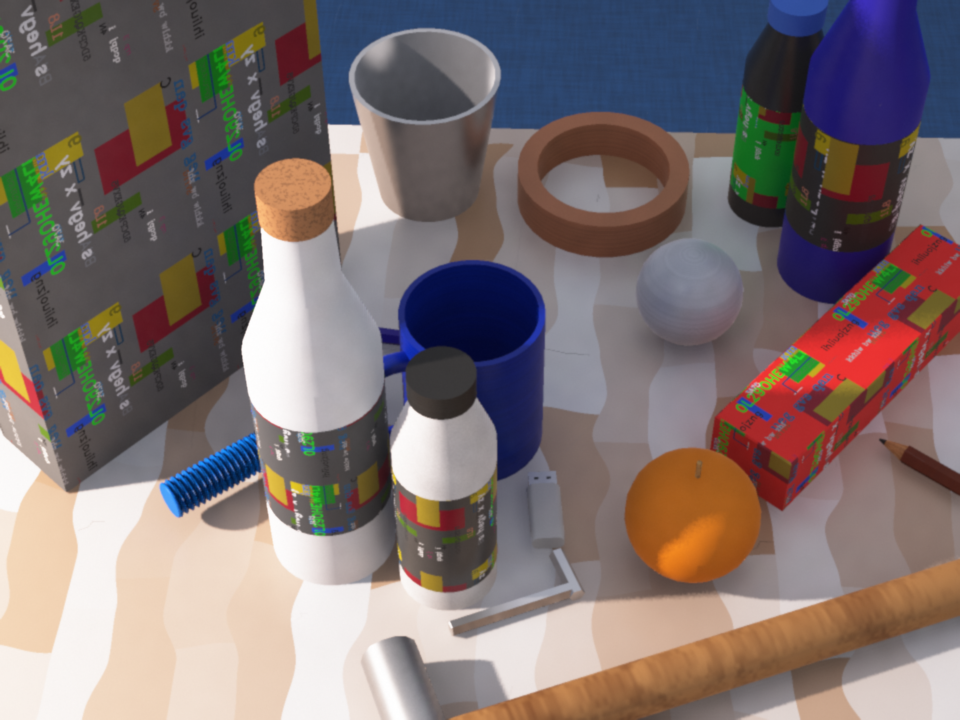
how far is it the bottle seen at 317,389 to the cup seen at 426,89
[cm]
Answer:
32.9
how far is it the box seen at 844,369 to the ball seen at 689,291
[cm]
Answer:
8.8
how far is it the spot at pixel 322,96 to the spot at pixel 276,371
[cm]
Answer:
18.6
how far is it the spot at pixel 735,406 to the spot at pixel 409,291
[cm]
Answer:
17.0
how far is it the spot at pixel 110,301 to the spot at pixel 485,239
[cm]
Answer:
25.0
camera to the spot at pixel 735,406 distance pls
[cm]
Answer:
85.1
Report the depth value at the ball seen at 689,291. [cm]
Answer:
88.9
